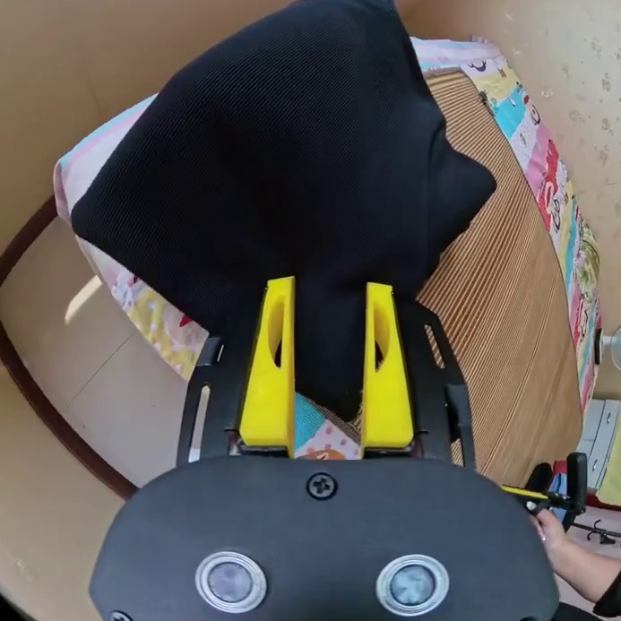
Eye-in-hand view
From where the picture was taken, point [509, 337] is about 339 millimeters away.
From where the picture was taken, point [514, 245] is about 355 millimeters away.
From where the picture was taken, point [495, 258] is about 324 millimeters away.
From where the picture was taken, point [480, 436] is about 310 millimeters away.
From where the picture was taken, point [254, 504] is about 46 millimeters away.
